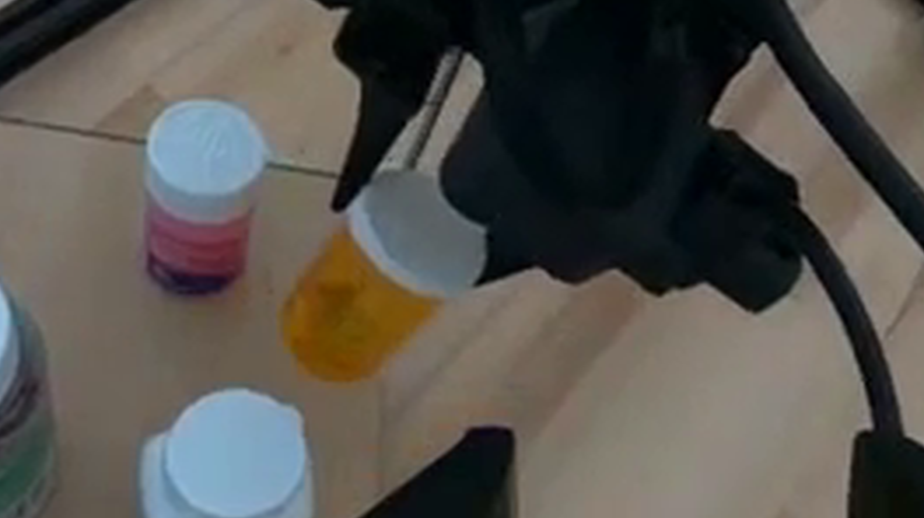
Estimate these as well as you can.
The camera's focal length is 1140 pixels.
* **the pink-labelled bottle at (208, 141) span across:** 3.4 centimeters
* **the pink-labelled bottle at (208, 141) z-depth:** 37.6 centimeters
